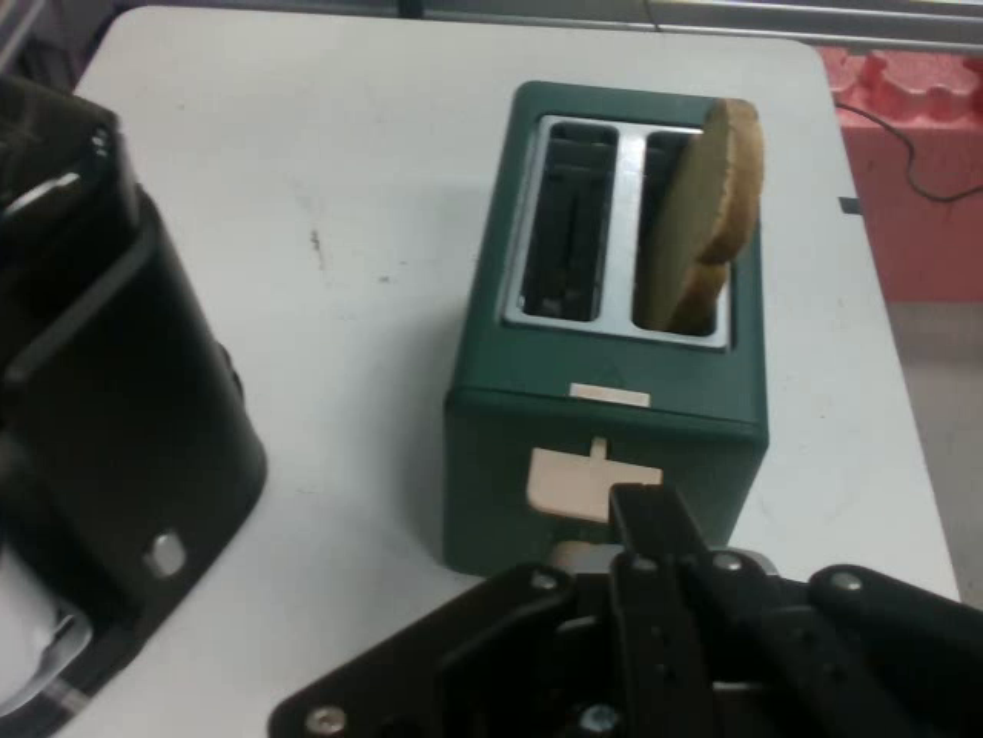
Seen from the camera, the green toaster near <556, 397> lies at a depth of 355 mm.
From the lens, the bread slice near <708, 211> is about 381 mm away.
